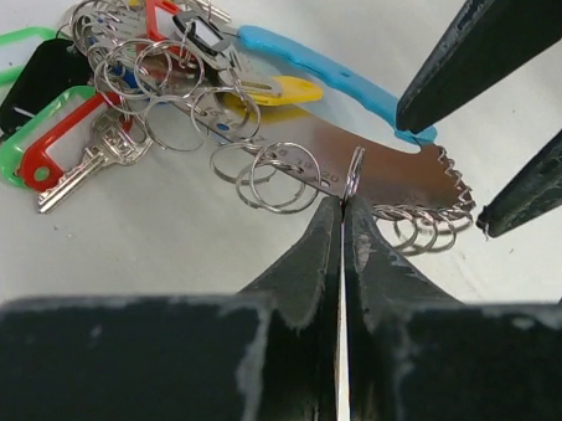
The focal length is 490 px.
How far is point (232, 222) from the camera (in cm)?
21.5
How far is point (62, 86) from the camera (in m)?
0.185
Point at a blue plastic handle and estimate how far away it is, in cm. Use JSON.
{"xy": [259, 40], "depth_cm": 24.6}
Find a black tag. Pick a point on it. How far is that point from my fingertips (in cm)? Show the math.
Where the fingertips would meet: at (343, 207), depth ~ 14.9 cm
Black tag: at (55, 67), depth ~ 19.4 cm
Forward = object depth - fingertip depth = 19.4 - 14.9 = 4.5 cm
Right of the fingertips ~ -11.8 cm
Down from the fingertips ~ -5.0 cm
Straight-line distance = sqrt(forward**2 + right**2 + down**2) = sqrt(4.5**2 + (-11.8)**2 + (-5.0)**2) = 13.6 cm
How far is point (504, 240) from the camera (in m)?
0.292
